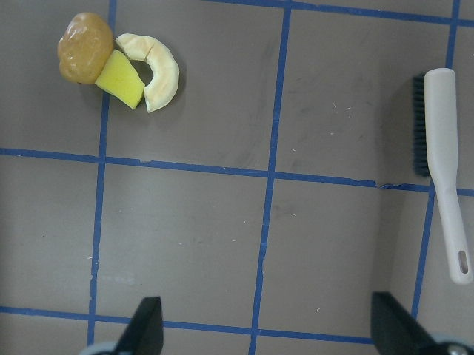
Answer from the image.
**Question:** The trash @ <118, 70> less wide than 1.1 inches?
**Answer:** No.

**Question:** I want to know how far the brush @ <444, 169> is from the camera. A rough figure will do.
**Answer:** In this image, the depth of the brush @ <444, 169> is roughly 44 centimeters.

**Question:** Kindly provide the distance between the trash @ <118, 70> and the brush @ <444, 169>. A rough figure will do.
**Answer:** The trash @ <118, 70> and the brush @ <444, 169> are 44 centimeters apart.

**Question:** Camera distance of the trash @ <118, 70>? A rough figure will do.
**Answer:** Looking through the camera, the trash @ <118, 70> is about 46 centimeters away.

